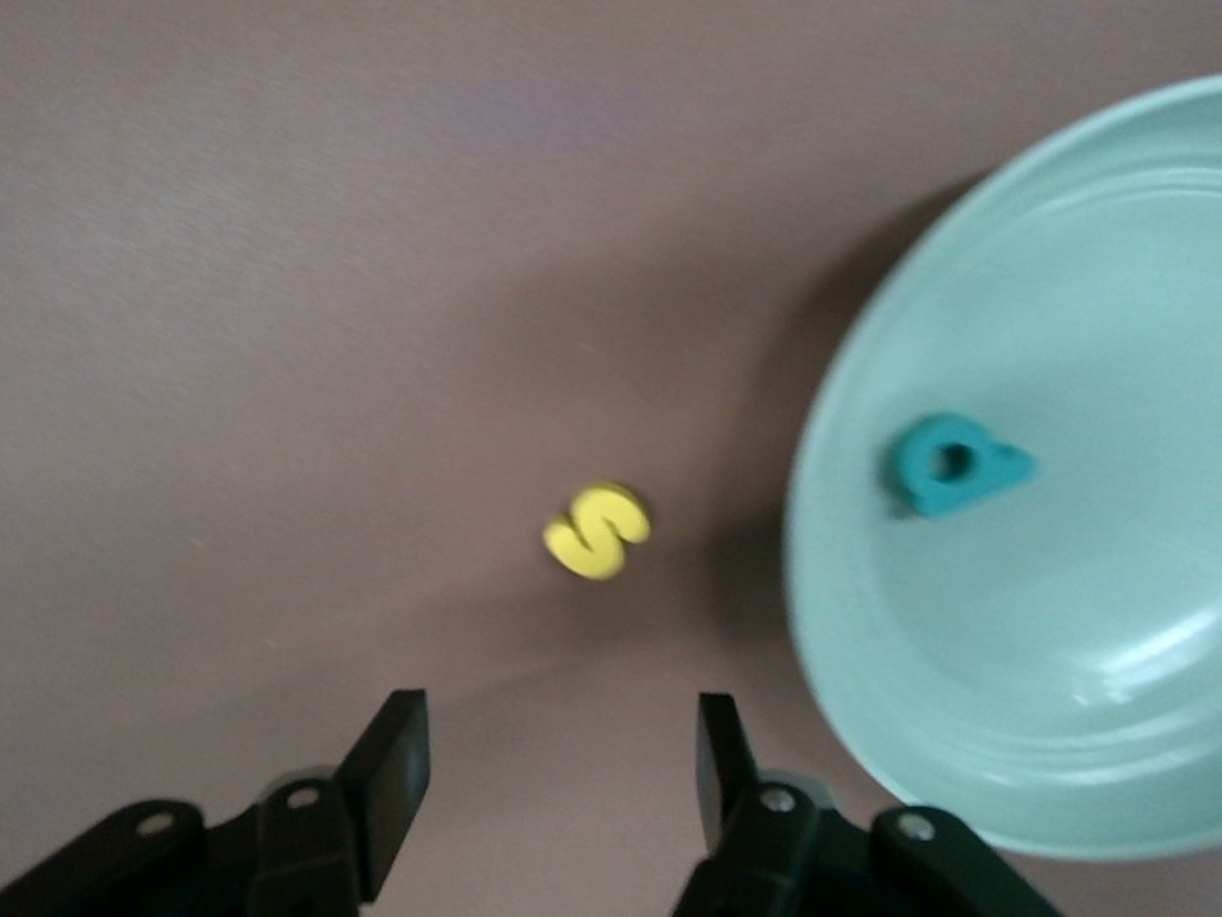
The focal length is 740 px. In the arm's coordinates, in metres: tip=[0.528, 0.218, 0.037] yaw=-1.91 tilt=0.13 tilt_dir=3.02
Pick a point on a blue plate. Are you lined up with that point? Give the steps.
Blue plate: pixel (1012, 654)
Where the gripper would land: (570, 635)
Error right in the image ≈ 0.126 m
Error up in the image ≈ -0.009 m
Image right, in the arm's axes = (cos(yaw), sin(yaw)) = (cos(-1.91), sin(-1.91)) = (-0.333, -0.943)
Image up, in the arm's axes = (-sin(yaw), cos(yaw)) = (0.943, -0.333)
Move = error right * image right + error up * image up = 0.126 * (-0.333, -0.943) + (-0.009) * (0.943, -0.333) = (-0.050, -0.116) m
Target = tip + move = (0.528, 0.218) + (-0.050, -0.116) = (0.478, 0.102) m
Distance to move = sqrt((-0.050)^2 + (-0.116)^2) = 0.126 m
Lined up (within 0.02 m)? 0.126 >= 0.02, so no
